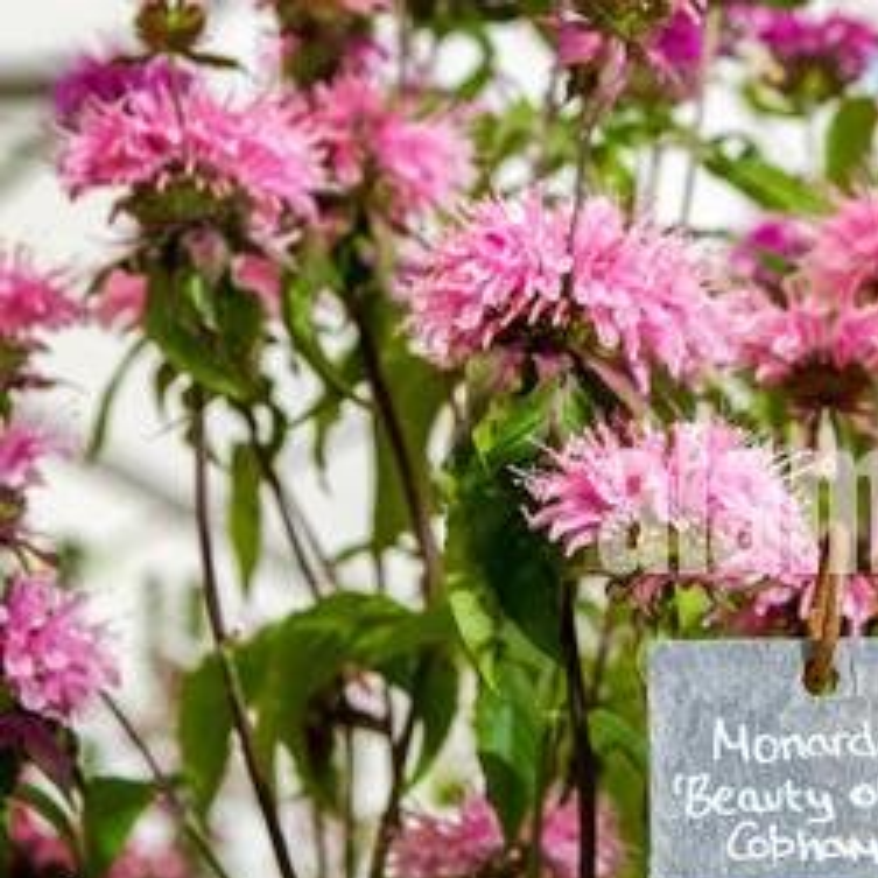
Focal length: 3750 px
Q1. How far is point 694,827 from where the picture was taken? Give it in cm. Round it. Write numbers in words.
A1. Seventy-four centimetres.

Q2. Which is farther out, the hanging garden tag or the thin twig at 250,743?
A2. The thin twig.

Q3. distance camera the pink monarda flower at 571,292
Give it in cm. Round it. Write numbers in words.
A3. Seventy-six centimetres.

Q4. What is the distance between the thin twig at 250,743 and point 694,827, measured point to point? Give it in cm. Round it. Write numbers in words.
A4. Eighteen centimetres.

Q5. Can you estimate how far the hanging garden tag at 813,764 is from the pink monarda flower at 571,292? Give it in cm. Round it. Write numbers in words.
A5. Eleven centimetres.

Q6. What's the distance from my viewpoint to point 508,599? Give it in cm. Round it. Write numbers in words.
A6. Seventy-six centimetres.

Q7. How far is point 778,592 from where the picture was taken? Give it in cm. Round it. Write numbers in words.
A7. Seventy-seven centimetres.

